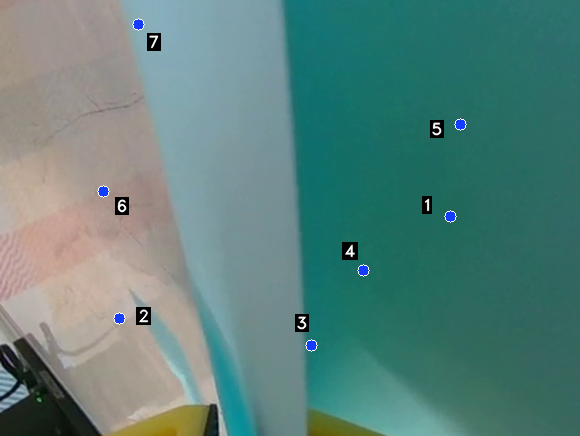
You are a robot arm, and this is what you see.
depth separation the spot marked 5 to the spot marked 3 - 0.047 metres
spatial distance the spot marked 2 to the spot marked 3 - 0.134 metres
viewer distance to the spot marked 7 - 0.116 metres
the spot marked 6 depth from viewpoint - 0.177 metres
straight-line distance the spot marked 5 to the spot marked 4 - 0.032 metres
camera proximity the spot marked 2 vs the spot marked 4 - the spot marked 4
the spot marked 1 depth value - 0.077 metres
